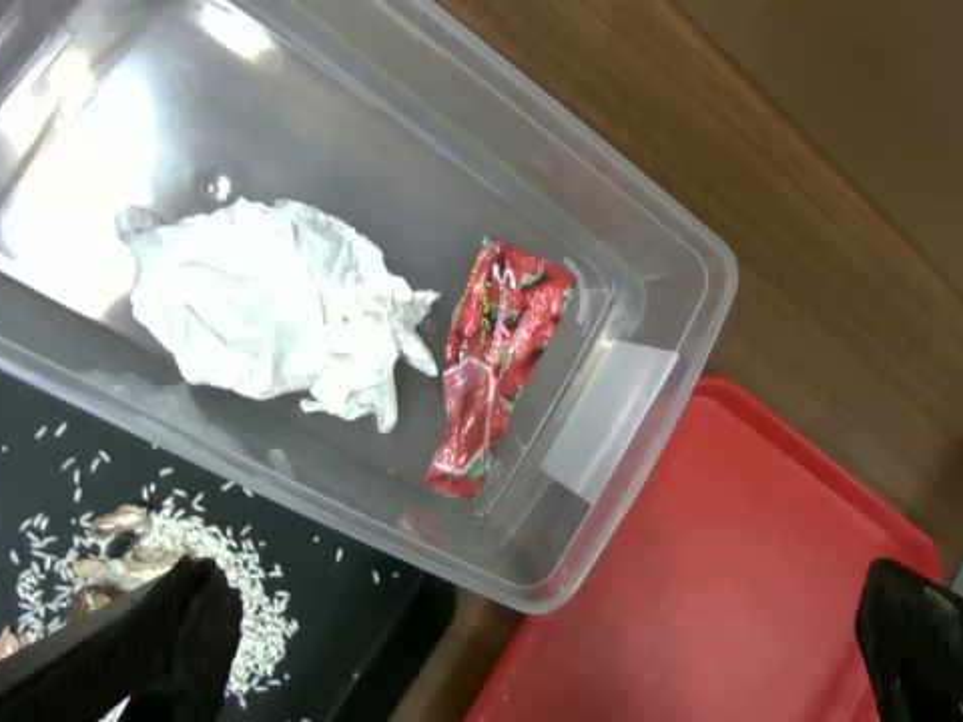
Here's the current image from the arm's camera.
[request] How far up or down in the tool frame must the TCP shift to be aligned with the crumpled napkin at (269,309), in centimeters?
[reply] down: 3.7
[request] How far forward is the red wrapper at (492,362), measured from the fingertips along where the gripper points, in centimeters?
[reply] 23.9
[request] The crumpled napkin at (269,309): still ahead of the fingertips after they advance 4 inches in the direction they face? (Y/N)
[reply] Y
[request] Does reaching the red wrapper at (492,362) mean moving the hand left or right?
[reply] left
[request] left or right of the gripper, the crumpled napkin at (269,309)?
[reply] left
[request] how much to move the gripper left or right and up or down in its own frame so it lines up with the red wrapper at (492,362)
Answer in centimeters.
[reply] left: 2.6, then down: 8.1
